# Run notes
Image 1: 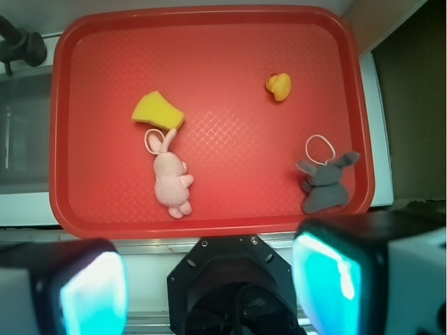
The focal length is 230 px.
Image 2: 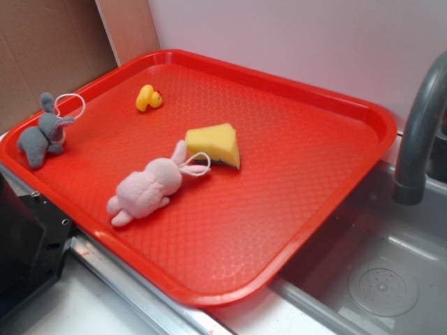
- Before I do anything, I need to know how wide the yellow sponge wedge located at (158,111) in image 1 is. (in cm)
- About 3.7 centimeters.
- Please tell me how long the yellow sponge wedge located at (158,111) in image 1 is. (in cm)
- close to 5.9 centimeters
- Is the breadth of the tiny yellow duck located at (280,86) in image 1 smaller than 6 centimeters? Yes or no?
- Yes
